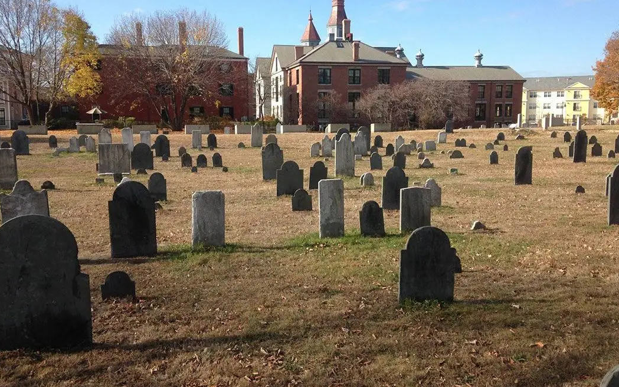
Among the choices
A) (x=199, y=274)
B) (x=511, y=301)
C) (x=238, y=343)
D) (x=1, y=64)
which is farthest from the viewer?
(x=1, y=64)

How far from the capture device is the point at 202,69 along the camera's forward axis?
50362 millimetres

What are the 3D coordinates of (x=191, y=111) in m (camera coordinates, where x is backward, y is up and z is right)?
(-55.88, 8.22, -11.87)

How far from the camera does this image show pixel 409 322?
578cm

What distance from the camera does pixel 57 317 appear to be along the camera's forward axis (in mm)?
5171

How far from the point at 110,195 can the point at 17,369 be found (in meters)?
10.7

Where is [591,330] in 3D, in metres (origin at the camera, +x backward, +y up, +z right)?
(-5.47, -1.35, 2.78)

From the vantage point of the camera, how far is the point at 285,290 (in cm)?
698

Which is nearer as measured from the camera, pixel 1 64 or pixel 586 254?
pixel 586 254

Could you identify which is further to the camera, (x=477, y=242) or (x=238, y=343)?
(x=477, y=242)

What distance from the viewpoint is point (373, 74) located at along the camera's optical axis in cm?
5989

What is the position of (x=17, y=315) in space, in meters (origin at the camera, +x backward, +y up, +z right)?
(-5.09, -1.12, -2.67)

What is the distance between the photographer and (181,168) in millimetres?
21955

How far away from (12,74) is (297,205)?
40417mm

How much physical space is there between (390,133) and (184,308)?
121ft

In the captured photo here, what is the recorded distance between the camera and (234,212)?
12.9 metres

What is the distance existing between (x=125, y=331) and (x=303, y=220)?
6.21m

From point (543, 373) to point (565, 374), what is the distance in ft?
0.57

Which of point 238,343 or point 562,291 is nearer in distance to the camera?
point 238,343

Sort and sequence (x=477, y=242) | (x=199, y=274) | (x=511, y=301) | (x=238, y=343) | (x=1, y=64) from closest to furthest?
1. (x=238, y=343)
2. (x=511, y=301)
3. (x=199, y=274)
4. (x=477, y=242)
5. (x=1, y=64)

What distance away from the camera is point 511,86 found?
67.1m

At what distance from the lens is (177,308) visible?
6.36 meters

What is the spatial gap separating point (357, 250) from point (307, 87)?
51.6 metres
